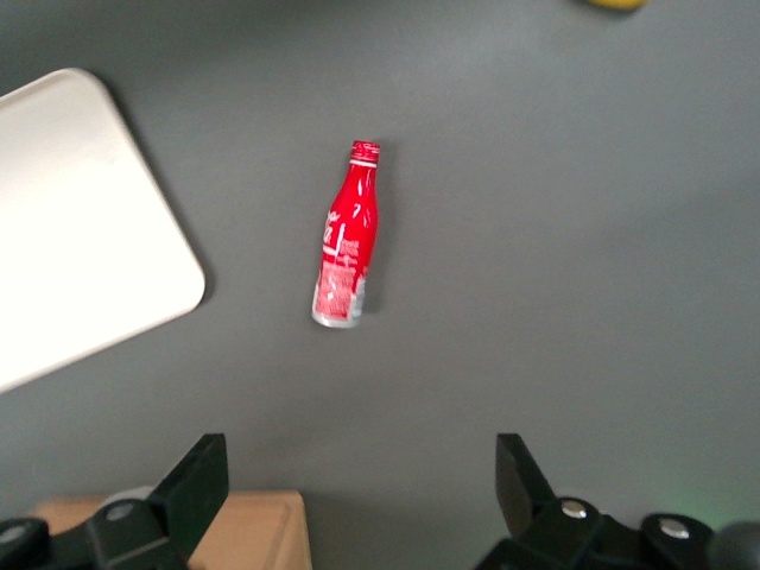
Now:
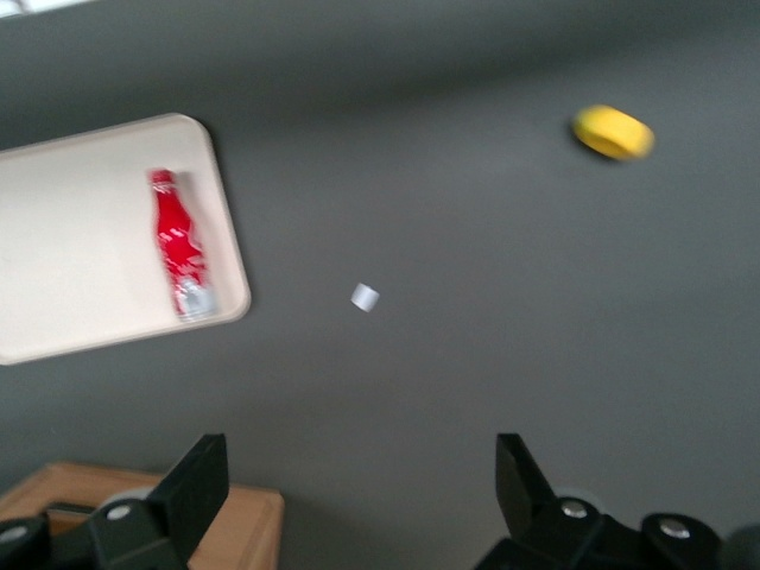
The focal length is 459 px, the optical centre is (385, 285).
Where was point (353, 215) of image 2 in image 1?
[306, 152]
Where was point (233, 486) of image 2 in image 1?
[241, 490]
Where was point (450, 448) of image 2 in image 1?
[482, 405]
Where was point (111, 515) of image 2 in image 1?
on the gripper
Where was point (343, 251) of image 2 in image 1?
[305, 199]
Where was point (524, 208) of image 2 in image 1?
[518, 97]
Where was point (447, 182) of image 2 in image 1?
[413, 84]
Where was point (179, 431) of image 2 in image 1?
[170, 445]
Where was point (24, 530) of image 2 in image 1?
on the gripper
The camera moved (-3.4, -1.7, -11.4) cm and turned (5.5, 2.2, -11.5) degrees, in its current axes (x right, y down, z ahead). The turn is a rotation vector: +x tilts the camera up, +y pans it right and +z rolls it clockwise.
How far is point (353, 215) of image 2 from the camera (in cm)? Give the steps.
Same point in image 1: (306, 152)
Lens distortion: small
Corrected for the turn = (306, 152) rotated by (-5.5, -2.2, 11.5) degrees = (313, 183)
Disparity in x = 313 − 353 = -40 px
Pixels from centre = 313 − 385 = -72 px
Depth = (focal length × move right − pixels from centre × move ahead) / disparity = (459 × (-3.4) − (-72) × (-11.4)) / (-40) = (-1560.6 − 820.8) / (-40) = -2381.4 / (-40) = 59.5 cm
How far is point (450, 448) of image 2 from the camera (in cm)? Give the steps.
Same point in image 1: (482, 405)
Lens distortion: small
Corrected for the turn = (482, 405) rotated by (-5.5, -2.2, 11.5) degrees = (436, 468)
Disparity in y = 468 − 448 = 20 px
Pixels from centre = 468 − 285 = 183 px
Depth = (focal length × move down − pixels from centre × move ahead) / disparity = (459 × (-1.7) − 183 × (-11.4)) / 20 = (-780.3 − (-2086.2)) / 20 = 1305.9 / 20 = 65.3 cm
